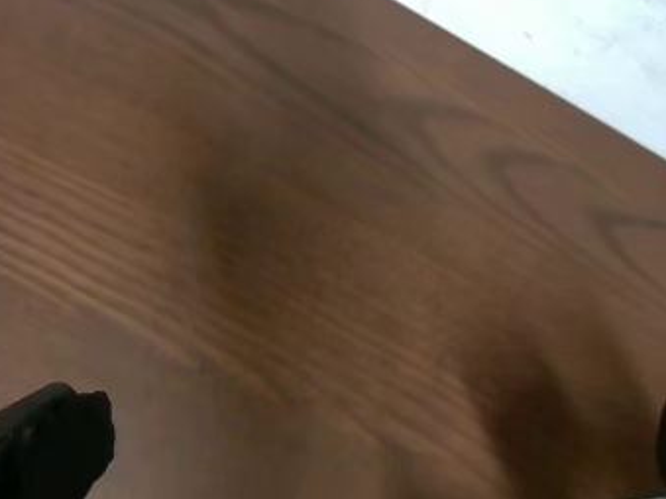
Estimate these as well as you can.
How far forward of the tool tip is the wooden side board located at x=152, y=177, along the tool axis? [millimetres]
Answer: 327
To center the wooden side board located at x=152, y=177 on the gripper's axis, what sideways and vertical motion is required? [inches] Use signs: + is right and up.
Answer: -6.4, -4.3
